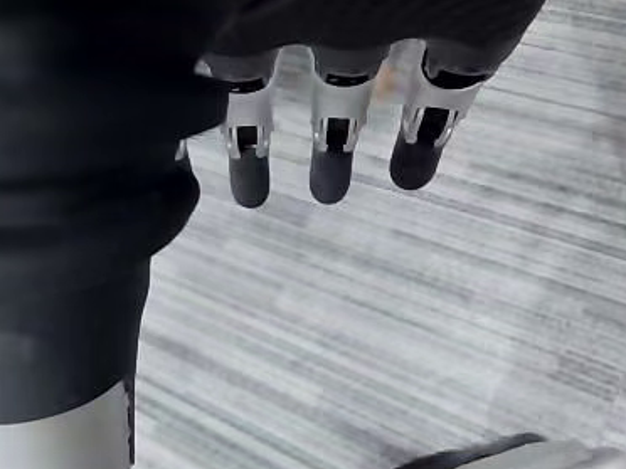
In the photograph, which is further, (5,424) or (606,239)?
(606,239)

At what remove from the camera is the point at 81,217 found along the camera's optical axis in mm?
51

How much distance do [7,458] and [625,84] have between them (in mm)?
740

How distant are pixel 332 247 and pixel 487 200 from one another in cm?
18.6

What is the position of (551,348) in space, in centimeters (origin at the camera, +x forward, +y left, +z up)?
(56.2, -25.3, -12.4)

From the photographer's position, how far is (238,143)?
17.0 cm

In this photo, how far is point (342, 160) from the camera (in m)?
0.201

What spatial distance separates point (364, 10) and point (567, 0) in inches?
28.98

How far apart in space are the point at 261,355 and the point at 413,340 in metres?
0.182

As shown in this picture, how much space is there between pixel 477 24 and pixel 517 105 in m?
0.621

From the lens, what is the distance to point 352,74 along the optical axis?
14.6 cm

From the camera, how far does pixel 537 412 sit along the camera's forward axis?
54.2 cm

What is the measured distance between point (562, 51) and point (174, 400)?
0.641 m

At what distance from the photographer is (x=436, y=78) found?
0.440 feet

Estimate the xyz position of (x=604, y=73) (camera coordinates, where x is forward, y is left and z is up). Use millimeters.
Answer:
(664, -335, 182)

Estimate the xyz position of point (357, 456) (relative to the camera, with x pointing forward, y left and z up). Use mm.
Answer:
(553, -51, -251)

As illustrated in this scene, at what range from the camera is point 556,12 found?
0.703 metres

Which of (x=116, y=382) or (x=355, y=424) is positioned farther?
(x=355, y=424)

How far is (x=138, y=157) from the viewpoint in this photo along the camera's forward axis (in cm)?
5.3

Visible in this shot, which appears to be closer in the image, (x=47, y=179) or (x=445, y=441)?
(x=47, y=179)

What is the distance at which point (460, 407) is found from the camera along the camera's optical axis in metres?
0.555
